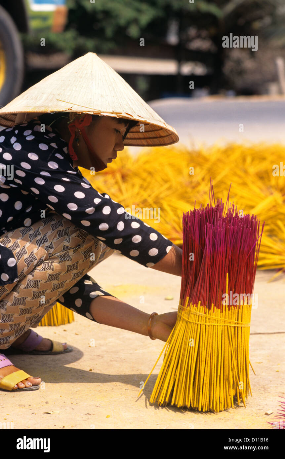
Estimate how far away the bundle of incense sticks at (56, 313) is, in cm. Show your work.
Opposite edges: (40, 321), (74, 320)
Physical span: about 8.2 cm
Span in pixels = sqrt((74 - 40)^2 + (321 - 320)^2) = 34 px
Focal length: about 1420 px
Depth = focal length * physical span / span in pixels = 1420 * 8.2 / 34 = 342.5 cm
